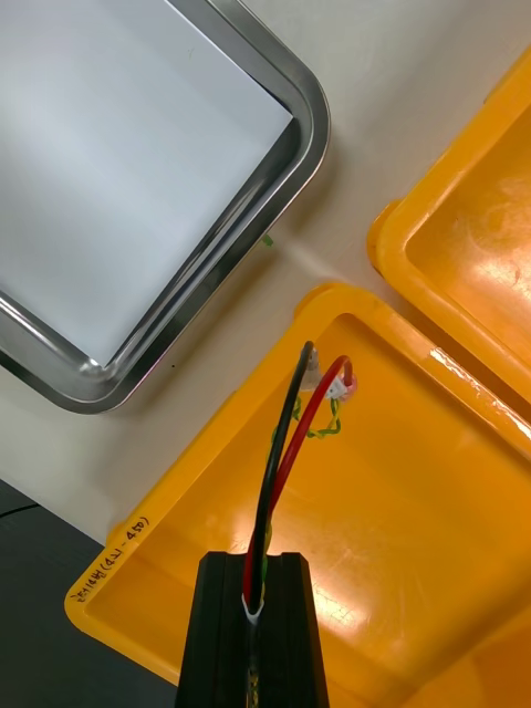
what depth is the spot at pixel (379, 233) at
219 mm
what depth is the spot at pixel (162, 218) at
283 mm
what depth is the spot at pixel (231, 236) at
266 mm
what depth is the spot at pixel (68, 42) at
254 mm
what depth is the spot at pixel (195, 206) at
279 mm
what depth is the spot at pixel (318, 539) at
353 mm
